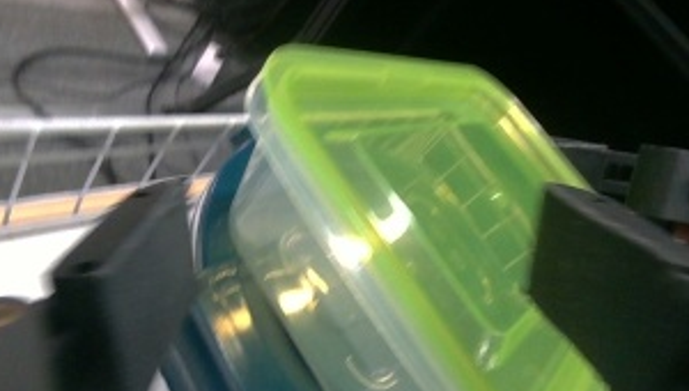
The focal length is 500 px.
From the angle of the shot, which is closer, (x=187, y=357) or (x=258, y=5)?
(x=187, y=357)

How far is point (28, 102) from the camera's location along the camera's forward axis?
1.185 metres

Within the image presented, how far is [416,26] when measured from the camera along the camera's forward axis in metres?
1.448

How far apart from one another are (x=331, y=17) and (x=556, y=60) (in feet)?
2.126

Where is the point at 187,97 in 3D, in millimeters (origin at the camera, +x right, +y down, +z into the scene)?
(-497, -306, 1578)

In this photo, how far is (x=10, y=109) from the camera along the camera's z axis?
1.140 meters

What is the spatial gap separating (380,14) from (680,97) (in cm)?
80.5

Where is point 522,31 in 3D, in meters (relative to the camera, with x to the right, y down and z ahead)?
(0.453, -0.417, 1.307)

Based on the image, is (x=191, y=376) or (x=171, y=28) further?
(x=171, y=28)

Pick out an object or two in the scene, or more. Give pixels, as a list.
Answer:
- lime-green lid [419, 235]

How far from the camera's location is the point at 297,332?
0.135m

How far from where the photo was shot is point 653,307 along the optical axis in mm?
75

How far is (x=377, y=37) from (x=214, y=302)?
1.483 m

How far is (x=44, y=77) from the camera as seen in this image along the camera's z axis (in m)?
1.266

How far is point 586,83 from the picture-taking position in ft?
4.103

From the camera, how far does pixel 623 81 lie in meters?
1.208

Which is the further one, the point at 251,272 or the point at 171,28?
the point at 171,28

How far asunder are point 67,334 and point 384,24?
1533 millimetres
